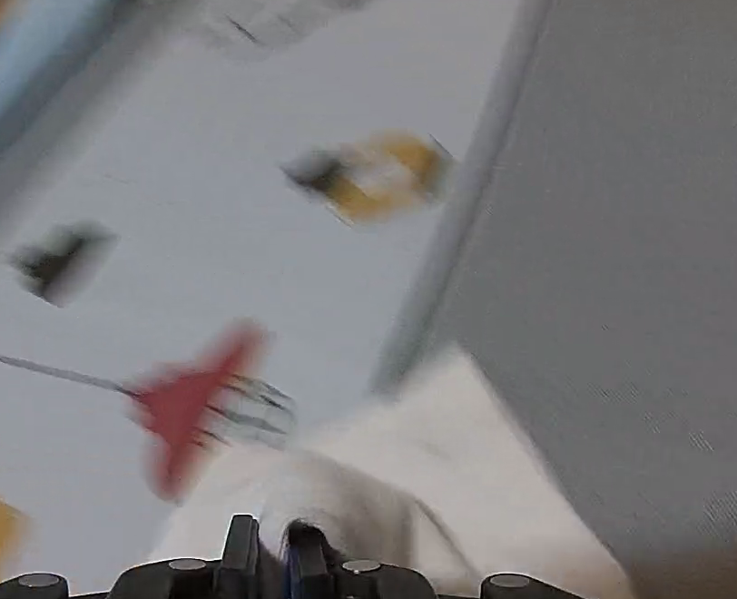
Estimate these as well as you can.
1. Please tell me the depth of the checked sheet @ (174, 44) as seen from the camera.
I don't see the checked sheet anywhere in the frame.
